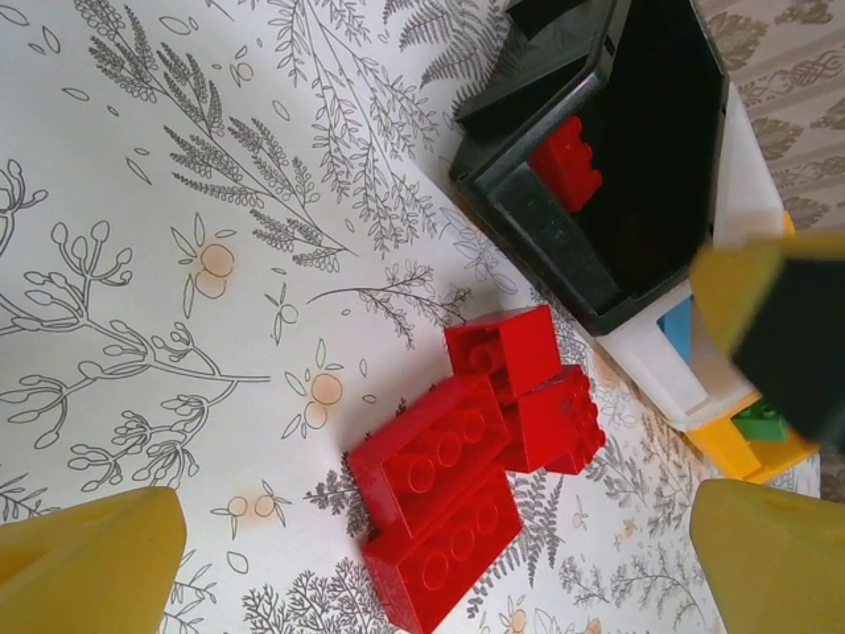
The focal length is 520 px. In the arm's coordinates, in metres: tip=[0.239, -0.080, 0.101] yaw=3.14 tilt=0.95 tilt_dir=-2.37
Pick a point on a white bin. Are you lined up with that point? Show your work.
White bin: pixel (660, 363)
Where the gripper would land if lowered vertically: (227, 465)
Offset right in the picture ≈ 0.228 m
Offset up in the picture ≈ 0.037 m
Picture right, in the arm's axes = (cos(yaw), sin(yaw)) = (cos(3.14), sin(3.14)) = (-1.000, 0.002)
Picture up, in the arm's axes = (-sin(yaw), cos(yaw)) = (-0.002, -1.000)
Move = offset right × picture right + offset up × picture up = 0.228 × (-1.000, 0.002) + 0.037 × (-0.002, -1.000) = (-0.228, -0.037) m
Target = tip + move = (0.239, -0.080) + (-0.228, -0.037) = (0.011, -0.117) m
Distance to move = √((-0.228)² + (-0.037)²) = 0.231 m
Lined up (within 0.02 m)? 0.231 ≥ 0.02, so no
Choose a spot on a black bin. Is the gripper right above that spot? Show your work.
Black bin: pixel (528, 218)
Where the gripper would land if lowered vertically: (227, 465)
Offset right in the picture ≈ 0.109 m
Offset up in the picture ≈ 0.095 m
Picture right, in the arm's axes = (cos(yaw), sin(yaw)) = (cos(3.14), sin(3.14)) = (-1.000, 0.002)
Picture up, in the arm's axes = (-sin(yaw), cos(yaw)) = (-0.002, -1.000)
Move = offset right × picture right + offset up × picture up = 0.109 × (-1.000, 0.002) + 0.095 × (-0.002, -1.000) = (-0.109, -0.095) m
Target = tip + move = (0.239, -0.080) + (-0.109, -0.095) = (0.130, -0.175) m
Distance to move = √((-0.109)² + (-0.095)²) = 0.145 m
Lined up (within 0.02 m)? 0.145 ≥ 0.02, so no
